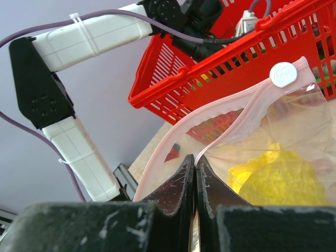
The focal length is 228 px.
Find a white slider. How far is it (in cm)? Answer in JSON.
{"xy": [283, 75], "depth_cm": 14.2}
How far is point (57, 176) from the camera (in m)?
0.72
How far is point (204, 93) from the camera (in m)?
0.44
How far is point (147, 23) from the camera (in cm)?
39.2
